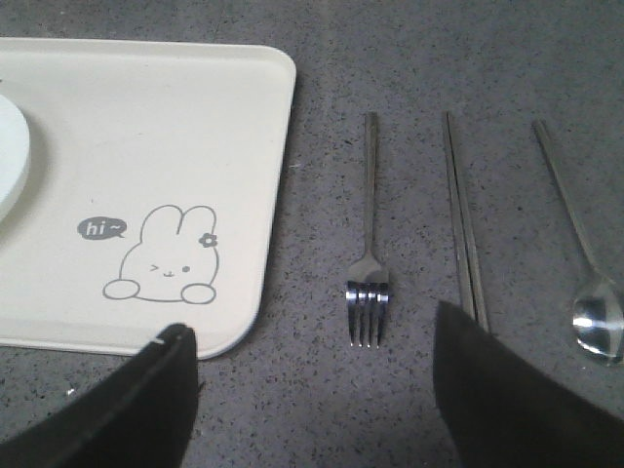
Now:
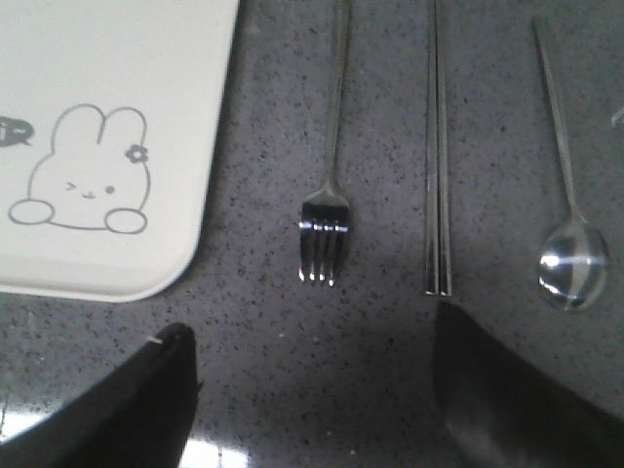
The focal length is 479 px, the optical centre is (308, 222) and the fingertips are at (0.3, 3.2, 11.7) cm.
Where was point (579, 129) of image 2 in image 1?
[589, 205]
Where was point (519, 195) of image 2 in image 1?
[543, 262]
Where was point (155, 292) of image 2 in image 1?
[220, 352]
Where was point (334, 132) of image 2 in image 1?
[371, 215]
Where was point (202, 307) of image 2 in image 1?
[263, 367]
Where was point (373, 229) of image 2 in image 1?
[413, 295]
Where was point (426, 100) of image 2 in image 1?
[448, 189]
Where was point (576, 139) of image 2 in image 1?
[588, 214]
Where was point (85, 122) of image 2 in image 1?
[167, 218]
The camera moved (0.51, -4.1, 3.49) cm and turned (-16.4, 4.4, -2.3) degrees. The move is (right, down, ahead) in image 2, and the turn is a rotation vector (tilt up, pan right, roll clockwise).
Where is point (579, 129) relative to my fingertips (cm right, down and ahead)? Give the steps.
Match in image 1: (589, 205)
Lens distortion: small
Corrected for the turn = (589, 205) rotated by (16.4, -4.4, 2.3) degrees = (557, 77)
Disparity in y = 77 - 129 = -52 px
Pixels from centre = 77 - 222 = -145 px
Depth = (focal length · move down - pixels from centre · move ahead) / disparity = (479 · (-4.1) - (-145) · 3.49) / (-52) = (-1963.9 - (-506.05)) / (-52) = -1457.85 / (-52) = 28.0 cm
Right of the camera ≈ 15.7 cm
Down from the camera ≈ -5.4 cm
From the fingertips = (right, down, depth) - fingertips = (15.7, -5.4, 28.0) - (0.3, 3.2, 11.7) = (15.4, -8.6, 16.3) cm
Between the fingers? no
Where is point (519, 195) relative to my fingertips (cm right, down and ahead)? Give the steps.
Match in image 1: (543, 262)
Lens distortion: small
Corrected for the turn = (543, 262) rotated by (16.4, -4.4, 2.3) degrees = (503, 133)
Disparity in y = 133 - 195 = -62 px
Pixels from centre = 133 - 222 = -89 px
Depth = (focal length · move down - pixels from centre · move ahead) / disparity = (479 · (-4.1) - (-89) · 3.49) / (-62) = (-1963.9 - (-310.61)) / (-62) = -1653.29 / (-62) = 26.7 cm
Right of the camera = (x - centre x) · depth / focal length = (519 - 308) · 26.7 / 479 = 11.8 cm
Down from the camera = (y - centre y) · depth / focal length = (195 - 222) · 26.7 / 479 = -1.5 cm
From the fingertips = (right, down, depth) - fingertips = (11.8, -1.5, 26.7) - (0.3, 3.2, 11.7) = (11.5, -4.7, 15.0) cm
Between the fingers? no
